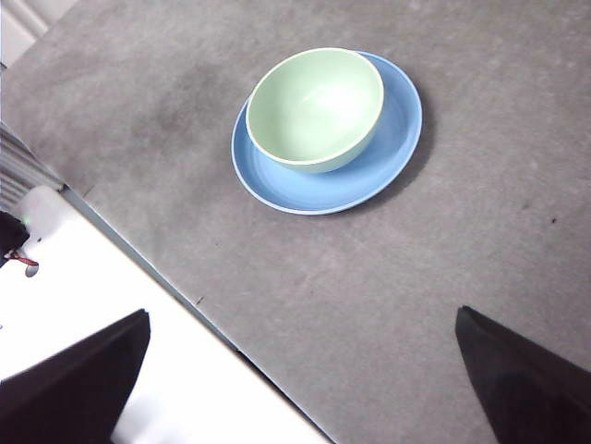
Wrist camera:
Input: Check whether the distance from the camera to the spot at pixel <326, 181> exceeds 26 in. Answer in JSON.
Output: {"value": false}
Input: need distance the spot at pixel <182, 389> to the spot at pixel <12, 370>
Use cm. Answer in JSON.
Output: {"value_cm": 19.9}
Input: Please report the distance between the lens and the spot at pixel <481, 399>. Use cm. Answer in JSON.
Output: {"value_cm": 10.9}
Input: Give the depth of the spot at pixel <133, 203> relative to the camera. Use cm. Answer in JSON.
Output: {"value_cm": 48.1}
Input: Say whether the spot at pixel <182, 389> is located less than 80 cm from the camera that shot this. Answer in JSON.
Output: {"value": true}
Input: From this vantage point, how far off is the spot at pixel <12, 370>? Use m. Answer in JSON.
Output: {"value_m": 0.429}
